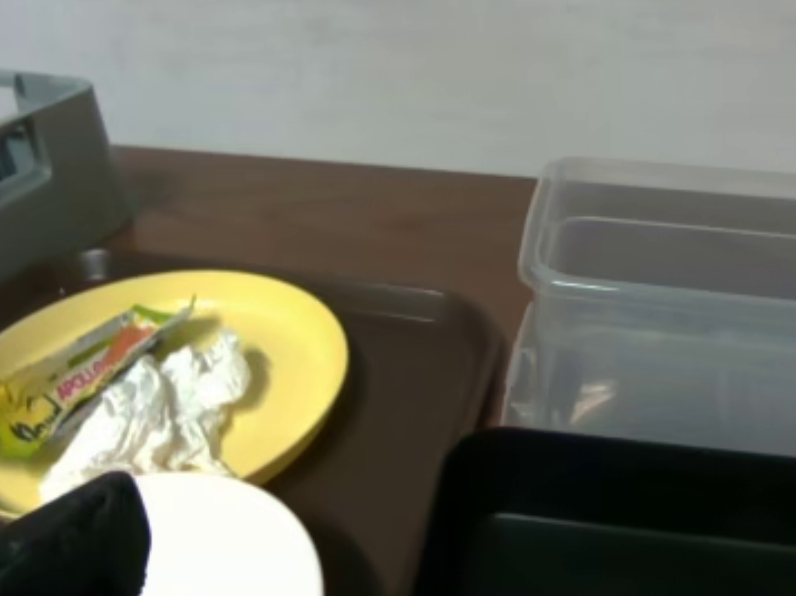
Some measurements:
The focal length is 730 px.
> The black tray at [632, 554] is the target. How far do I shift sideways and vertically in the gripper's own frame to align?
right 0.056 metres and down 0.150 metres
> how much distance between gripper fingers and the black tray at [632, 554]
0.214 metres
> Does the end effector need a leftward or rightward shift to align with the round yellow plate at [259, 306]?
left
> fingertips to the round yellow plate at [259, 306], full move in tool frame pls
left 0.131 metres, down 0.118 metres and forward 0.290 metres
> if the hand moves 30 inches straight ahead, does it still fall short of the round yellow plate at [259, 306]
nope
